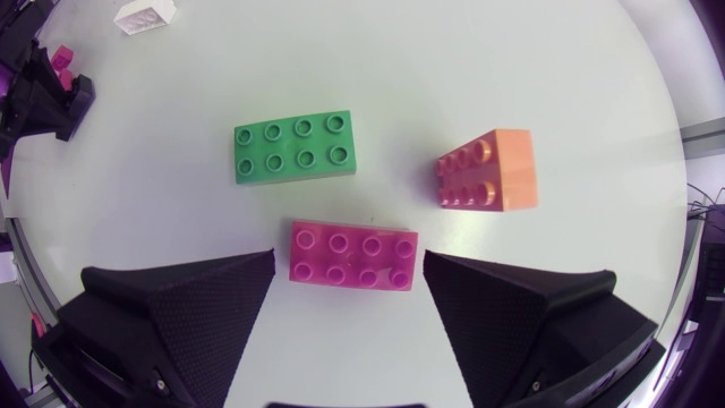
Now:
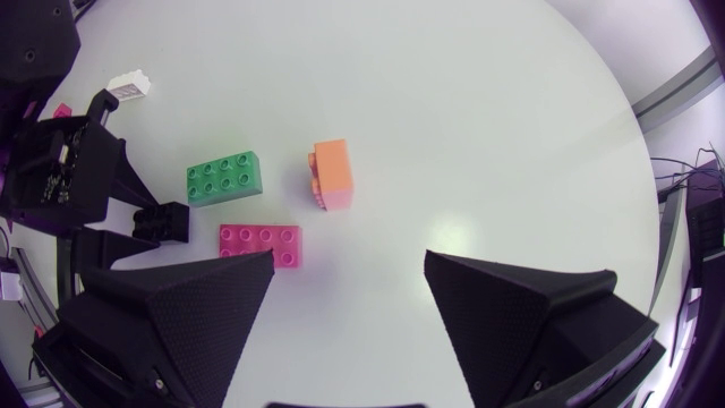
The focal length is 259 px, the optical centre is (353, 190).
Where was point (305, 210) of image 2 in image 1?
[419, 205]
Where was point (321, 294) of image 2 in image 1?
[422, 313]
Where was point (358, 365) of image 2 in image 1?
[442, 386]
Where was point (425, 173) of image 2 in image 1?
[547, 173]
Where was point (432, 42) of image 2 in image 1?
[543, 17]
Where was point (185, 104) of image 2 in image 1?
[229, 35]
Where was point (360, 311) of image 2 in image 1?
hidden
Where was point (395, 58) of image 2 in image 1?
[513, 24]
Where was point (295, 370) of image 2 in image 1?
[370, 394]
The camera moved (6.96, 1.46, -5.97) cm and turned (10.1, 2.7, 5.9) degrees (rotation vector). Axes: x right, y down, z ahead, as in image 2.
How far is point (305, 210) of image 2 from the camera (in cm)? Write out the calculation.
Same point in image 1: (419, 205)
Lens distortion: small
Without the rotation = (419, 205) rotated by (-10.1, -2.7, -5.9) degrees = (411, 245)
Disparity in x = 411 − 305 = 106 px
Pixels from centre = 411 − 353 = 58 px
Depth = (focal length × move right − pixels from centre × move ahead) / disparity = (259 × 6.96 − 58 × (-5.97)) / 106 = (1802.64 − (-346.26)) / 106 = 2148.9 / 106 = 20.3 cm
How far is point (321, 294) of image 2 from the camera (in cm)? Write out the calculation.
Same point in image 1: (422, 313)
Lens distortion: too large to triangulate
Depth by eye ≈ 18.8 cm
